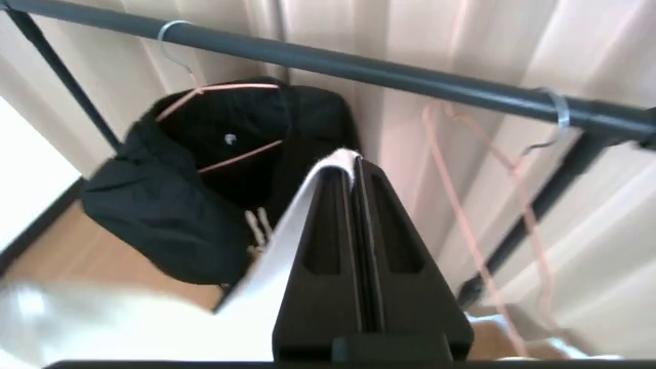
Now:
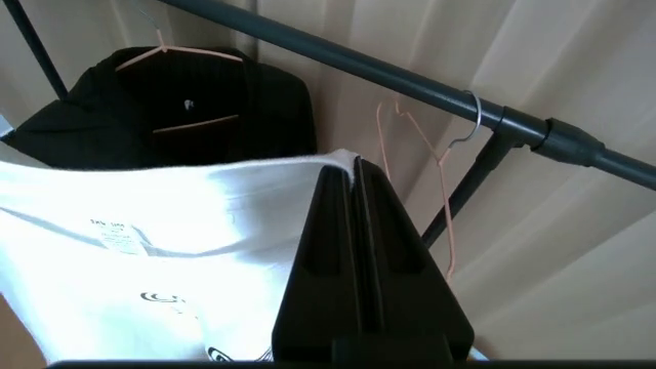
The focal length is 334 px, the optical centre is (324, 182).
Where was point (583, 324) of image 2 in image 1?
out of view
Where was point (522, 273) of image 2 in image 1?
[613, 268]
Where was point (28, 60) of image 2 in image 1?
[85, 114]
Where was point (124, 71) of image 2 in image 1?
[165, 120]
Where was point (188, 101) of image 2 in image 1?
[229, 136]
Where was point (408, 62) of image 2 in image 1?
[452, 57]
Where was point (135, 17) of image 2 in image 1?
[170, 59]
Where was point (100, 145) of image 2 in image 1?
[153, 194]
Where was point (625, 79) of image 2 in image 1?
out of view
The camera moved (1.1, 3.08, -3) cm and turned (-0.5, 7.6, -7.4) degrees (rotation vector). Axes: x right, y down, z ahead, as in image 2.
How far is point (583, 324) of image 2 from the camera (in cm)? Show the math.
Match in image 1: out of view, so can't triangulate
Estimated depth ~ 93.9 cm
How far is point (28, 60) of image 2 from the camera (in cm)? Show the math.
Match in image 1: (85, 114)
Lens distortion: small
Corrected for the turn = (85, 114) rotated by (0.5, -7.6, 7.4) degrees = (23, 66)
Shift in y = 66 - 60 = 6 px, too small to triangulate
Estimated depth ~ 111.0 cm
